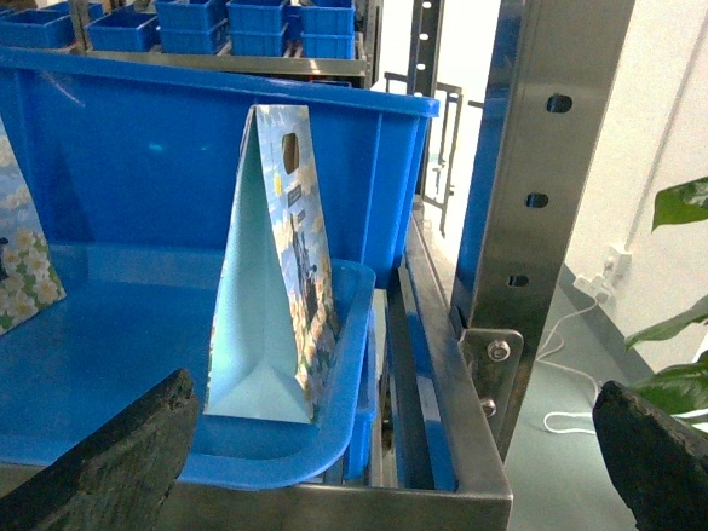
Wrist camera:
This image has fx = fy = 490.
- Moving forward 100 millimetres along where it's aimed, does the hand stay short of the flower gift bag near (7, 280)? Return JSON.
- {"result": true}
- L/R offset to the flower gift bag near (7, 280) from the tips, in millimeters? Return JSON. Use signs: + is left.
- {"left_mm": 250}
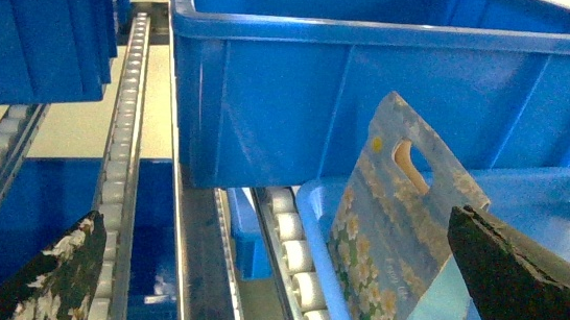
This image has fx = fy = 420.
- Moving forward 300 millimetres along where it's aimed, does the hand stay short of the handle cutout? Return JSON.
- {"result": false}
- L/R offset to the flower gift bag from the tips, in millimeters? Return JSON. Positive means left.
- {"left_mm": -84}
